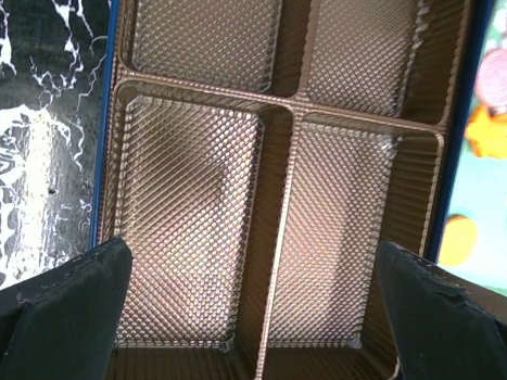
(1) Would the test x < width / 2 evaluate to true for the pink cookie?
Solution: no
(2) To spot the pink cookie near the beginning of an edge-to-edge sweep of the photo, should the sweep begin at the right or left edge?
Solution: right
